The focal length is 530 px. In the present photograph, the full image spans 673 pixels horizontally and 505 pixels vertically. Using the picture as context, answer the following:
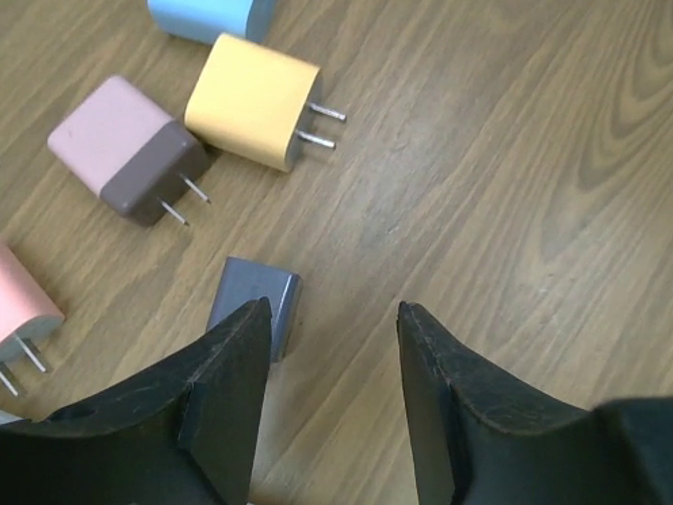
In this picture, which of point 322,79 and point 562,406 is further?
point 322,79

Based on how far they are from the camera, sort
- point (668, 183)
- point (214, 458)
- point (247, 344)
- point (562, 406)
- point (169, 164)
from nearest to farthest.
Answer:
point (562, 406)
point (214, 458)
point (247, 344)
point (169, 164)
point (668, 183)

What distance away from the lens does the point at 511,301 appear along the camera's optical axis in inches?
8.54

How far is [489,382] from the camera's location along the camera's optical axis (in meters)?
0.086

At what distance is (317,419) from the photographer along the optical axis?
0.688ft

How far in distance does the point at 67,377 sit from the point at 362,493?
12.5 centimetres

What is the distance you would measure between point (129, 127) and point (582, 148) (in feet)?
0.616

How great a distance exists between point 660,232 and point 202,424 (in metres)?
0.212

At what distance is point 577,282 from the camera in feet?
0.715

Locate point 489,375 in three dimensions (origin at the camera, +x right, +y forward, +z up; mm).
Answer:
(26, 89, -21)

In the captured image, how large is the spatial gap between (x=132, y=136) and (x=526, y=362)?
7.01 inches

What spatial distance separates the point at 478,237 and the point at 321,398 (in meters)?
0.093

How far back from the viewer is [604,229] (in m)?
0.221

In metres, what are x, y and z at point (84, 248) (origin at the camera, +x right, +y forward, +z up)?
(-0.104, 0.221, 0.002)

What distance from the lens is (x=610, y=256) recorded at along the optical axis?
0.219m

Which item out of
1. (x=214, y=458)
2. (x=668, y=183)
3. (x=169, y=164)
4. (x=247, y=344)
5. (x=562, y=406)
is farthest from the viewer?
(x=668, y=183)

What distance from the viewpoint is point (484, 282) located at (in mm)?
218

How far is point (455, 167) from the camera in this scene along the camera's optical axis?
226 millimetres

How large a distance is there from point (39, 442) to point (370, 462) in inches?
7.05

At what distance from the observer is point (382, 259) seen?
220 millimetres

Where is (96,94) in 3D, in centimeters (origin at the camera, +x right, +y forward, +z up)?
(-9.2, 20.5, 6.1)

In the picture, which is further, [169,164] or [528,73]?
[528,73]

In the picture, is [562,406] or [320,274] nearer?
[562,406]
